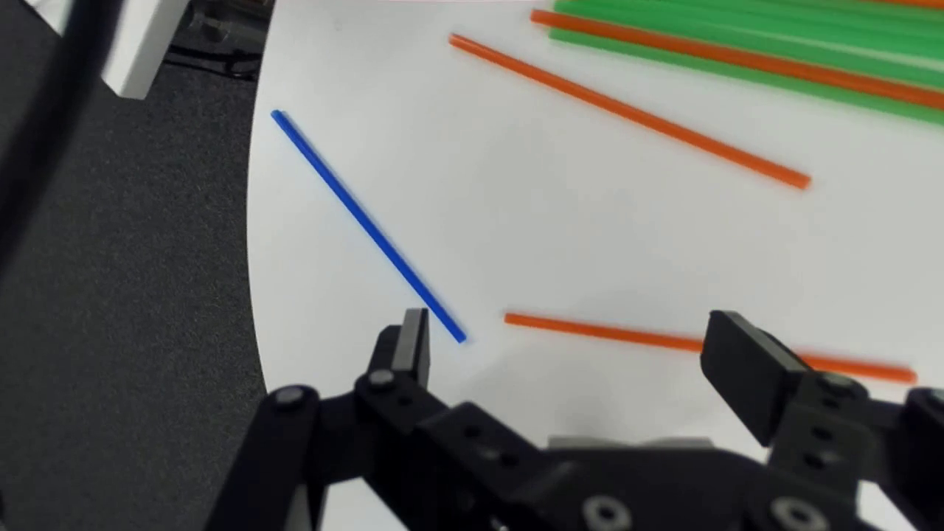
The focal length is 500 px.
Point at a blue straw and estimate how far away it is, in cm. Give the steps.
Position in the image: (369, 226)
Edges: (274, 110), (463, 341)
Size in pixels = sqrt((463 - 274)^2 + (341 - 110)^2) = 298 px
True size ≈ 24.9 cm
Depth = focal length * true size / size in pixels = 500 * 24.9 / 298 = 41.8 cm
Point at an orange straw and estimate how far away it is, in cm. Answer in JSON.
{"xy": [605, 330], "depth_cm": 36.2}
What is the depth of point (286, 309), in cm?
46.8
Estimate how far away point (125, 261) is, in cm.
165.3
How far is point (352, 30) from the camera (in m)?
0.39
